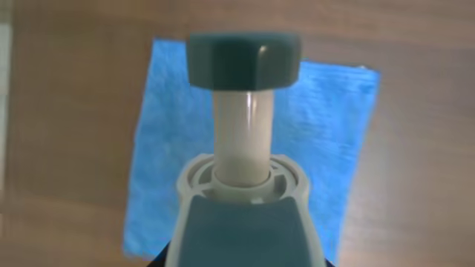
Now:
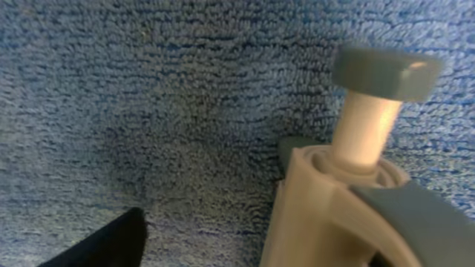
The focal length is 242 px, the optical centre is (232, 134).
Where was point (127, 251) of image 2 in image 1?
on the gripper
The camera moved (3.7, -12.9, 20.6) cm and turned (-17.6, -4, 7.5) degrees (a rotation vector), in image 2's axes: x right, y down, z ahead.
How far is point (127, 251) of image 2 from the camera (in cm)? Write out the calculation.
Match in image 1: it moves with the camera, so can't triangulate
Depth by eye: about 8.6 cm
